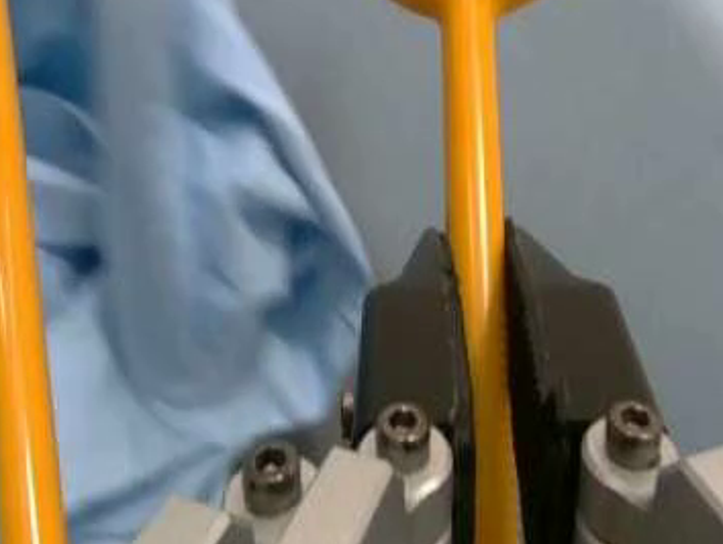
Q1. How far is the point at [370, 217] from the point at [632, 217] in mm?
A1. 259mm

Q2. Which one is farther, camera-wise: the point at [480, 3] or the point at [370, 217]?
A2. The point at [370, 217]

Q3. The point at [632, 217] is how far from the camera in mm?
A3. 553mm

Q4. Who's farther from the camera here, the point at [505, 430] or the point at [342, 50]?
A4. The point at [342, 50]

Q5. How far off is the point at [672, 82] from whoever took this picture in mm?
A5. 527mm

Q6. Give me the direct distance from the point at [672, 82] to the point at [480, 3]. Measure in mm.
A6. 455mm

Q7. Range to the point at [679, 37] in mm?
A7. 523mm

